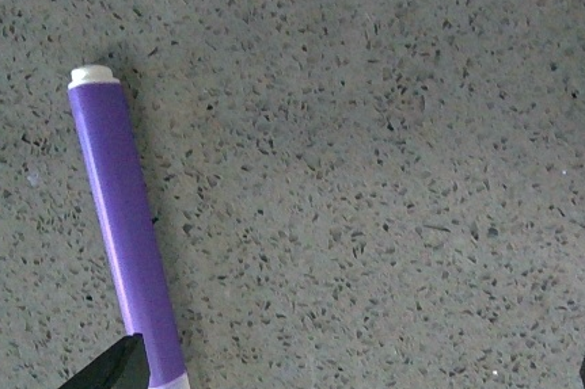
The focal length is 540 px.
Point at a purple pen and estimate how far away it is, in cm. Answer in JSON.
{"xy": [128, 248], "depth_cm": 16.3}
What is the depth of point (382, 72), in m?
0.163
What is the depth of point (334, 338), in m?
0.174
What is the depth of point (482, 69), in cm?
16.2
